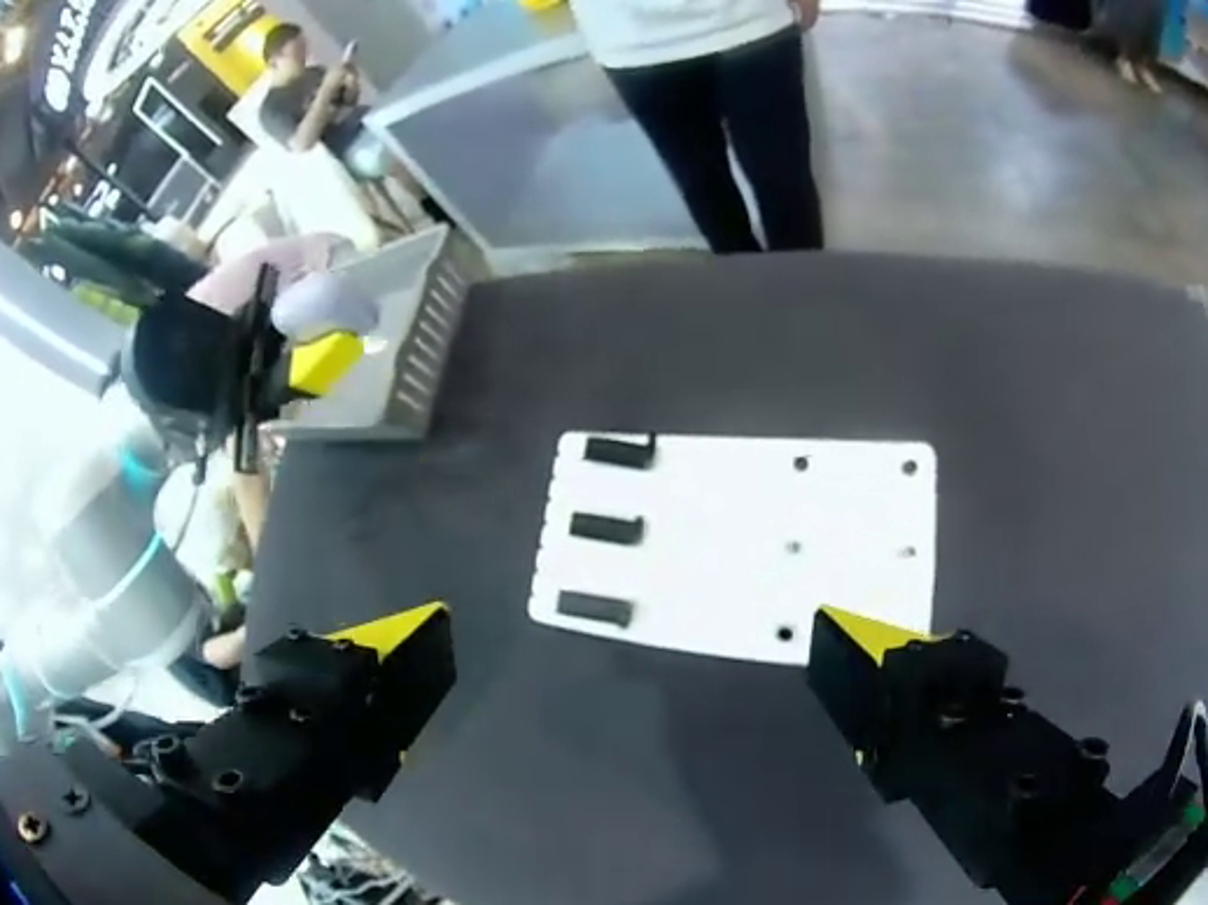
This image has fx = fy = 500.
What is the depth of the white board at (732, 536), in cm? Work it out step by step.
Actual size ≈ 15.8 cm
Edges: (729, 656), (735, 439)
Size in the image = √((735 - 729)² + (656 - 439)²) = 217 px
Distance from the camera = focal length × actual size / size in the image = 500 × 15.8 / 217 = 36.4 cm
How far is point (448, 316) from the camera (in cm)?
50.3
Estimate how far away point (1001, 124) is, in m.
1.17
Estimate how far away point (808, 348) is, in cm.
38.0
